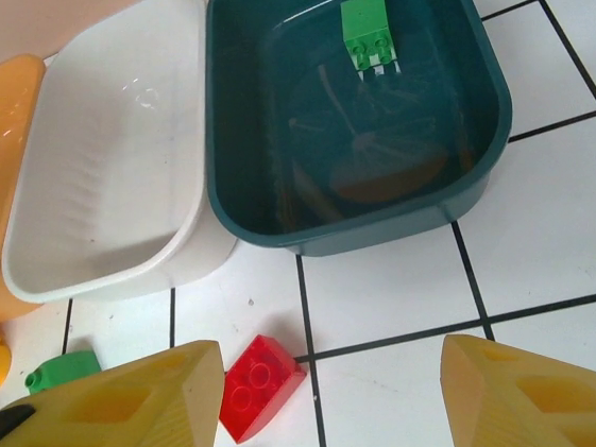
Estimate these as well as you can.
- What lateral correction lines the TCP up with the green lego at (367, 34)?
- Right by 0.029 meters
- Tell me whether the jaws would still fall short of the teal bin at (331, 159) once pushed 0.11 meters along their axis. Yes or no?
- Yes
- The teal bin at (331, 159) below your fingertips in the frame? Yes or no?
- No
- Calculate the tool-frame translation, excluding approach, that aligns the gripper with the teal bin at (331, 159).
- Right by 0.005 meters; down by 0.028 meters
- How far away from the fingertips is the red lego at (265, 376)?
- 0.151 meters
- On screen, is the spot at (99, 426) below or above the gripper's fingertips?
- Below
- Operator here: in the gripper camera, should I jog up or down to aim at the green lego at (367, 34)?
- Up
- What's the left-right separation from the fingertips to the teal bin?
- Right by 0.005 meters
